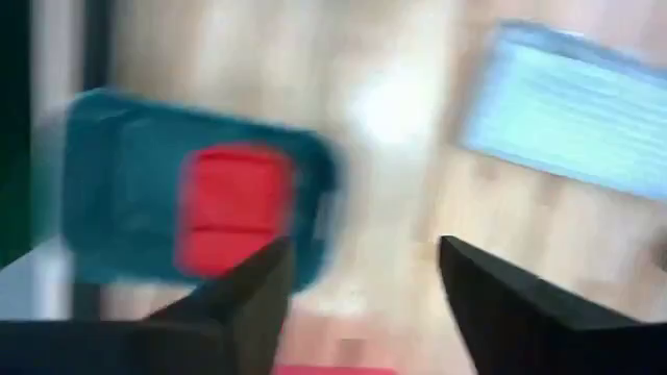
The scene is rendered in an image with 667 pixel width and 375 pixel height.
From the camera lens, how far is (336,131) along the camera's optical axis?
0.824 ft

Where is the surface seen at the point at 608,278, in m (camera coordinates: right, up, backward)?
(0.261, -0.085, -0.321)

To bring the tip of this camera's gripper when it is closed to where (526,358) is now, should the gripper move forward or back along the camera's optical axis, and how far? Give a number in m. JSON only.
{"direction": "back", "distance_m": 0.045}

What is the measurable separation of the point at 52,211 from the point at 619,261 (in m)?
0.450

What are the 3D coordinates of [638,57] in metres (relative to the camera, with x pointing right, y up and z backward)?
(0.248, 0.109, -0.275)

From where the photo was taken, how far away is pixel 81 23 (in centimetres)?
19.9

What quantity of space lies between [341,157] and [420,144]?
6.3 cm

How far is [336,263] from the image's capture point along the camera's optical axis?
274 mm

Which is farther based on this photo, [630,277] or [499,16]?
[630,277]

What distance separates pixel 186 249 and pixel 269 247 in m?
0.092

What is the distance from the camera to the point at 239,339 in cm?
6.3

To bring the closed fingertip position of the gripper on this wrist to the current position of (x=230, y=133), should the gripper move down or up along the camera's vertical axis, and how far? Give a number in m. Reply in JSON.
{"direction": "up", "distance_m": 0.058}

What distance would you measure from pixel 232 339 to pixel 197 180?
4.58 inches

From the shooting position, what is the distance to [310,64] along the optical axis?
238 millimetres

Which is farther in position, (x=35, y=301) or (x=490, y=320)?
(x=35, y=301)

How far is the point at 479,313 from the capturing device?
0.265ft

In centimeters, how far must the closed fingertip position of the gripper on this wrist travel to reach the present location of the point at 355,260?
17.2

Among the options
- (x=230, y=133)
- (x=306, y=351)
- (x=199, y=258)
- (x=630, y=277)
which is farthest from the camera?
(x=630, y=277)

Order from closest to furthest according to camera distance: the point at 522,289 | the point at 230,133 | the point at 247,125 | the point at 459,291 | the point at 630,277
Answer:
1. the point at 522,289
2. the point at 459,291
3. the point at 247,125
4. the point at 230,133
5. the point at 630,277

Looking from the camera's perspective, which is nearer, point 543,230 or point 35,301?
point 35,301

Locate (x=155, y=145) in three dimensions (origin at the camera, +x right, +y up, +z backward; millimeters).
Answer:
(-123, 31, -228)

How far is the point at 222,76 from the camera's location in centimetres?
23.0

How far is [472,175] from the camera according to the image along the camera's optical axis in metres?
0.276

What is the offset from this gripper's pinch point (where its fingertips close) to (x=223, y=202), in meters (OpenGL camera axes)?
(-0.066, 0.013, -0.056)

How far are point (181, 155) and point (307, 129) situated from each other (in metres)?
0.090

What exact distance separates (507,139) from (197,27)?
0.230 meters

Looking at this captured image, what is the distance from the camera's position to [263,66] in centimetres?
23.3
